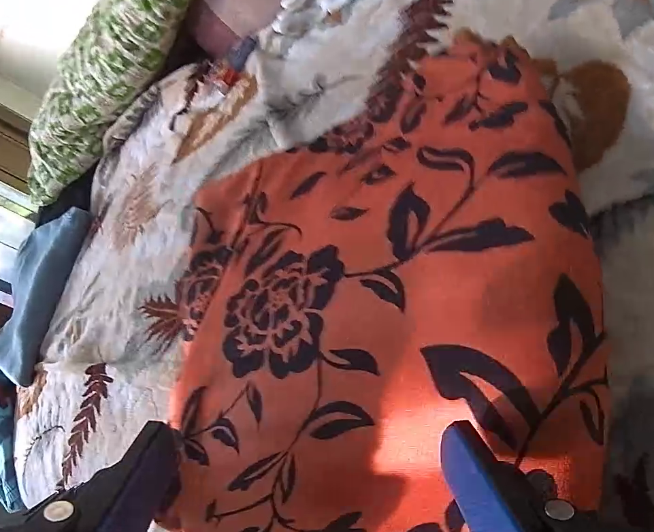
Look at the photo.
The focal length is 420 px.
Which has the larger depth value, the spot at pixel (569,359) or the spot at pixel (302,227)? Reply in plain English. Comparing how far the spot at pixel (569,359) and the spot at pixel (302,227) are from the camera, the farther is the spot at pixel (302,227).
So how far away from us is the spot at pixel (183,515) in this picture? Reply in plain English. The distance between the lens and the spot at pixel (183,515) is 18.2cm.
The spot at pixel (83,186) and the spot at pixel (407,319): distance? Reply in plain English. The distance separating the spot at pixel (83,186) and the spot at pixel (407,319) is roughly 76.1cm.
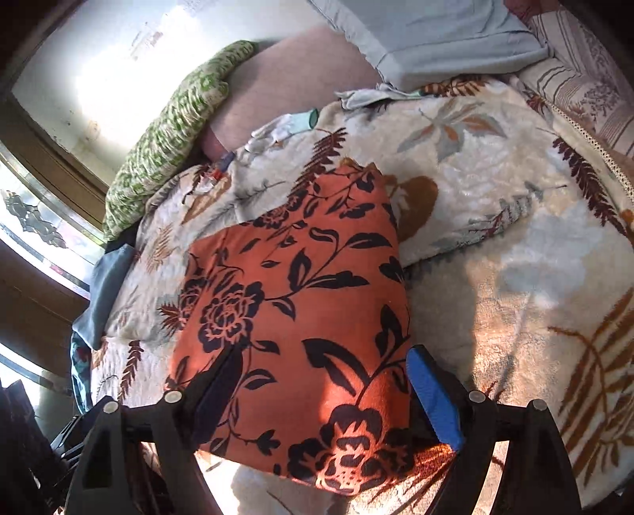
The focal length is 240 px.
Which has the larger depth value, the spot at pixel (497,197) or the spot at pixel (331,401)? Reply in plain English. Comparing how far the spot at pixel (497,197) and the spot at pixel (331,401) are from the camera, the farther is the spot at pixel (497,197).
So how far away from us is the spot at pixel (434,274) in this picture? Reply in plain English. The distance between the lens and the spot at pixel (434,274) is 19.0cm.
The spot at pixel (434,274) and the spot at pixel (335,131): distance? Reply in plain English. The distance separating the spot at pixel (434,274) and the spot at pixel (335,131) is roughly 31.3cm.
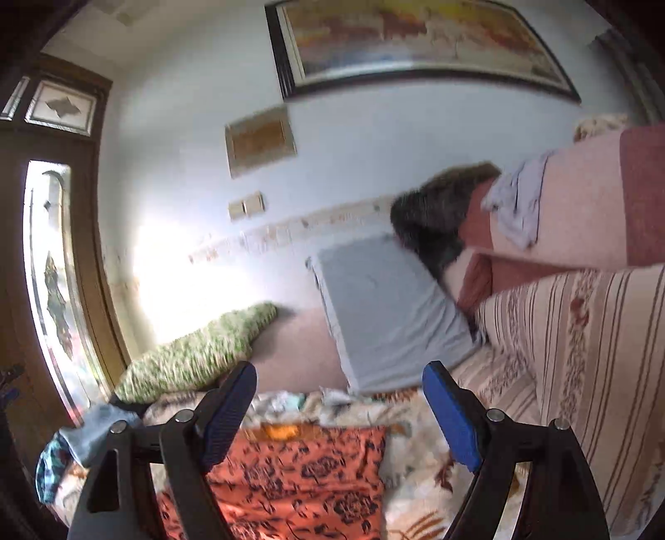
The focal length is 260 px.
So how far away from us is the spot at pixel (440,132) in this picture? Reply in plain English. The distance between the lens and the spot at pixel (440,132) is 90.6cm.
The spot at pixel (193,192) and the spot at pixel (205,221): distance? Reply in plain English. The distance separating the spot at pixel (193,192) and the spot at pixel (205,221) is roughly 16.9cm.
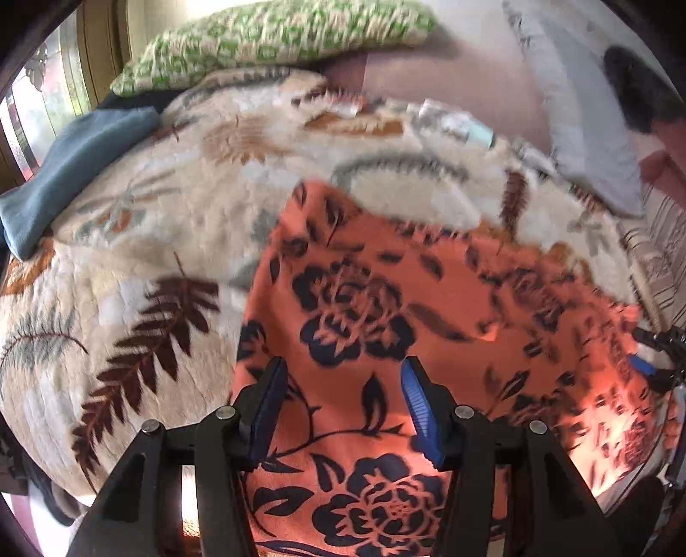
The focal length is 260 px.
So how far away from us is the spot at pixel (347,404) in this picture? Reply in plain English. The distance between the lens and the spot at pixel (347,404) is 13.3cm.
The spot at pixel (435,297) and the spot at pixel (502,187): distance? Reply in plain English. The distance separating the spot at pixel (435,297) and the spot at pixel (502,187) is roughly 28.4cm.
